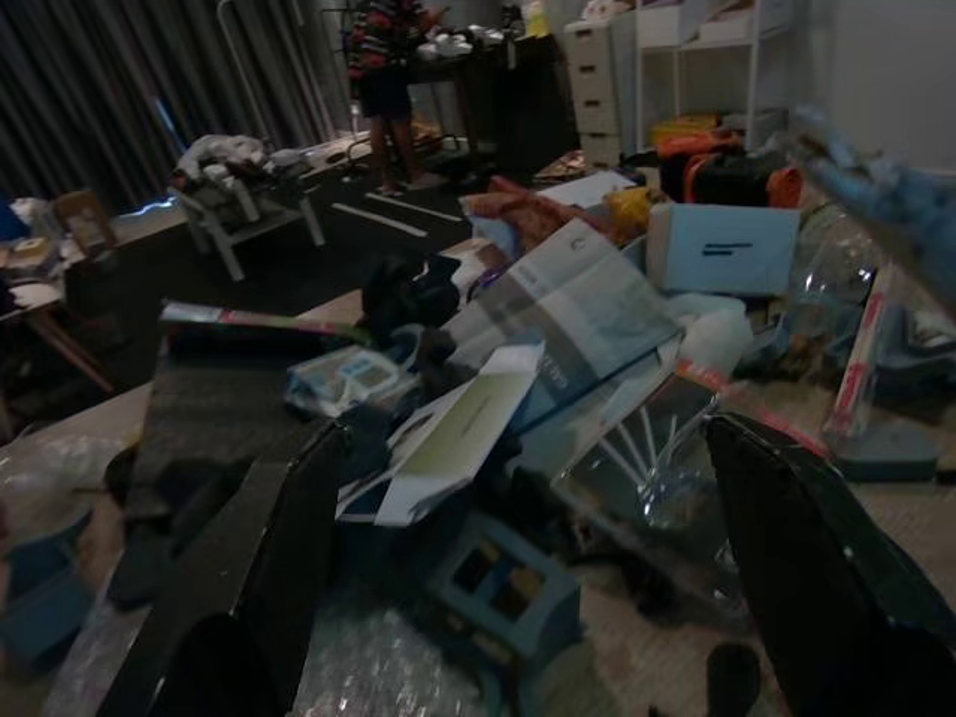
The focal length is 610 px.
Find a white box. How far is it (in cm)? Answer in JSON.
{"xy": [705, 247], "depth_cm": 48.7}
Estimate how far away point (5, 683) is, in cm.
31.7
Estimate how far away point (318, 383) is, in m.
0.403
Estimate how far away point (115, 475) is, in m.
0.396
